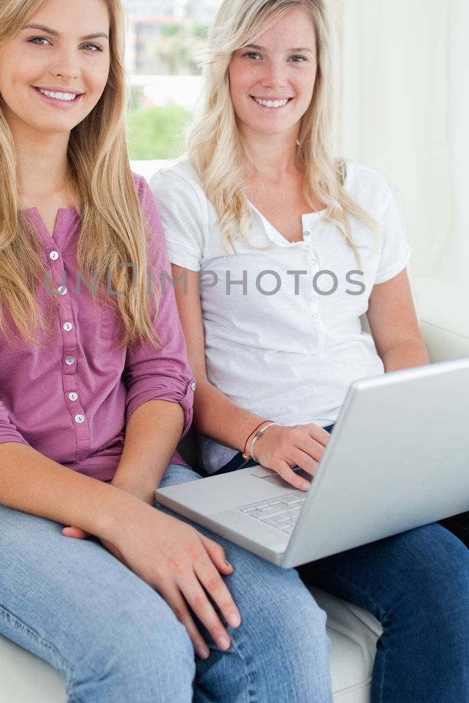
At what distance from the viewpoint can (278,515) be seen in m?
1.23

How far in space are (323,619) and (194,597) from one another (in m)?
0.16

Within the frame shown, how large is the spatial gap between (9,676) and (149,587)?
18cm

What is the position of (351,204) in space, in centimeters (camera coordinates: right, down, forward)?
(20, -26, 172)

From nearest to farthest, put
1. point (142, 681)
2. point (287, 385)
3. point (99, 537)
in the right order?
point (142, 681)
point (99, 537)
point (287, 385)

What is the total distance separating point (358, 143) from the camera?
2952 mm

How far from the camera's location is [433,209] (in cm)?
303

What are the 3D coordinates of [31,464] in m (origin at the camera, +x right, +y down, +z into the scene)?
(-0.25, 0.14, 1.23)

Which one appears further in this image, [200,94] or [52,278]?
[200,94]

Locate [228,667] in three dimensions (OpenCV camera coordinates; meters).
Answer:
(-0.01, 0.35, 1.11)

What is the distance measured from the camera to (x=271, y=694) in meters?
1.09

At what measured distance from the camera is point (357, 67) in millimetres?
2882

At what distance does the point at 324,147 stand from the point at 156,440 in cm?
66

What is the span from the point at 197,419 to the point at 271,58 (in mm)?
614

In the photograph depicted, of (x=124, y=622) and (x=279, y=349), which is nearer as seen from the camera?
(x=124, y=622)

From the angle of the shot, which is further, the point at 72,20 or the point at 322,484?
the point at 72,20

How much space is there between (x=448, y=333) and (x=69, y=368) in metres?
0.78

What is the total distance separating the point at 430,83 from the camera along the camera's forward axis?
2.97 m

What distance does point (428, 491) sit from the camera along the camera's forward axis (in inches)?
47.3

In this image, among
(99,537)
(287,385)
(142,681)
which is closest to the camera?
(142,681)

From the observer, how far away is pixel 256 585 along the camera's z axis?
116 centimetres

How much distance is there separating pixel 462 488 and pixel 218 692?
0.39m

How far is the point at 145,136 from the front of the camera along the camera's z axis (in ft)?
19.8
